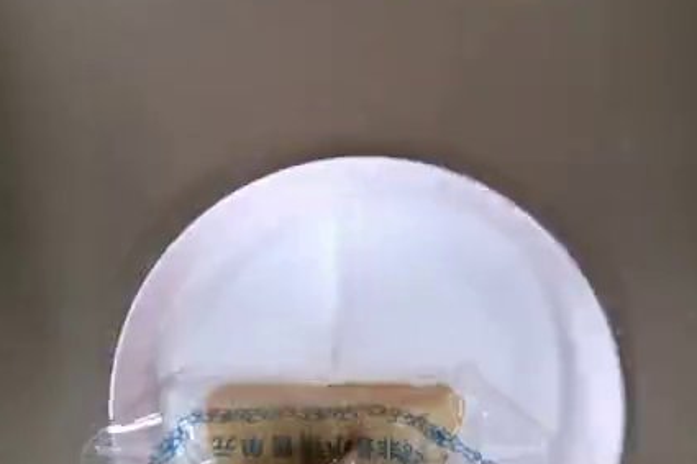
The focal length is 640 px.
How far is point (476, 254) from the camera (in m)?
0.234
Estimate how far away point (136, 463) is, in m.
0.235
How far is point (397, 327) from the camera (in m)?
0.240
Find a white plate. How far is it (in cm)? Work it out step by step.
Location: (453, 281)
Edges: (165, 251), (624, 426)
Apparent span = √((624 - 165)² + (426 - 251)²) = 491 px
Real span ≈ 17.7 cm
Depth = focal length × real span / apparent span = 640 × 17.7 / 491 = 23.1 cm
